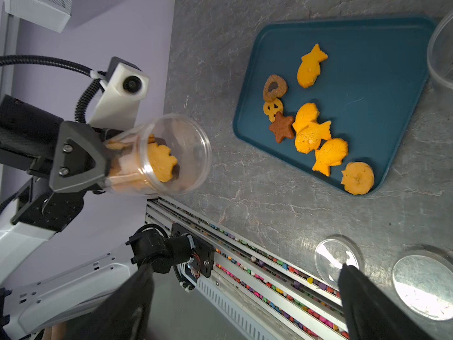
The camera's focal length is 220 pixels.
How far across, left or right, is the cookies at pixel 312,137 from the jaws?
Right: 4 in
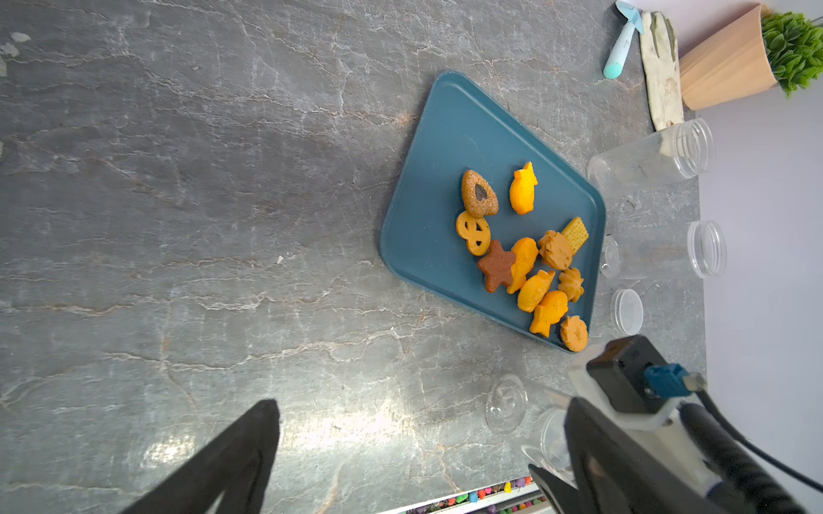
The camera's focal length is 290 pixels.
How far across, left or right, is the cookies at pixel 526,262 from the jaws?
Right: 5 in
